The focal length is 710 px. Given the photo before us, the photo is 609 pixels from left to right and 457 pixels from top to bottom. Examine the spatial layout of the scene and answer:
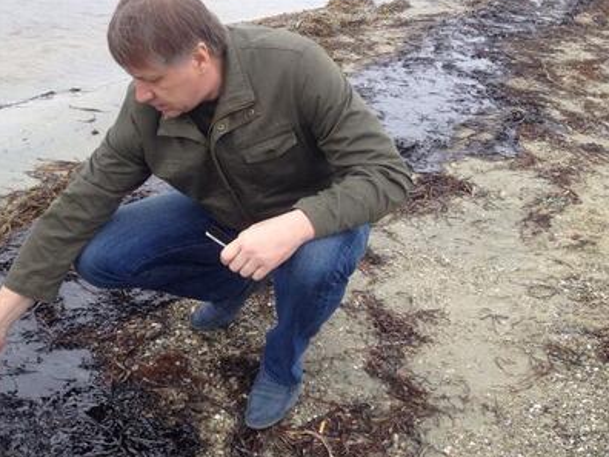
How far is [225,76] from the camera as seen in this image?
2.19 meters

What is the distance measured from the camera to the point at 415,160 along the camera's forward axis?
476 centimetres

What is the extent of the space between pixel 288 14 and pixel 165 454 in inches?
246

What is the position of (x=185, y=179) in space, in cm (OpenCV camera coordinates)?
(-41, -17, 242)

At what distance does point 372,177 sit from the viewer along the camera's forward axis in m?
2.23

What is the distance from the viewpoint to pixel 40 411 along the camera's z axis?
8.65ft

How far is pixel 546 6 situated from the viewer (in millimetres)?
8511

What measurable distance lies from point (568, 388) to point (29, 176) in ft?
10.6

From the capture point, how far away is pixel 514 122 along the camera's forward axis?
536cm

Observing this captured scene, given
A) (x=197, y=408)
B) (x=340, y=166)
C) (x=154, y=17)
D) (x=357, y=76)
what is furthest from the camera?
(x=357, y=76)

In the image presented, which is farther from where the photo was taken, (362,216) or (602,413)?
(602,413)

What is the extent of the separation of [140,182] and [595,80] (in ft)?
16.1

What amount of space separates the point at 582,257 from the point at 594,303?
16.1 inches

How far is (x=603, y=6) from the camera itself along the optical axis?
27.5 ft

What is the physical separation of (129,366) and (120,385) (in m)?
0.11

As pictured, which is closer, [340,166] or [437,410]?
[340,166]

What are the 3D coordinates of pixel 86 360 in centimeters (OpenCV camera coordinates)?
(-91, 55, 292)

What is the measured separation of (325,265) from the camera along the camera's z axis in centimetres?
234

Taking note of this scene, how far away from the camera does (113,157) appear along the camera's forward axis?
93.0 inches

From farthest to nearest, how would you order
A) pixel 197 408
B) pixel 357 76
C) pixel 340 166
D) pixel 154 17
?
pixel 357 76 → pixel 197 408 → pixel 340 166 → pixel 154 17

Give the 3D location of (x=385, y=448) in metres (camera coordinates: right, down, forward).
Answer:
(0.29, 0.80, 2.64)

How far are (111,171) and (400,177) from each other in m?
0.96
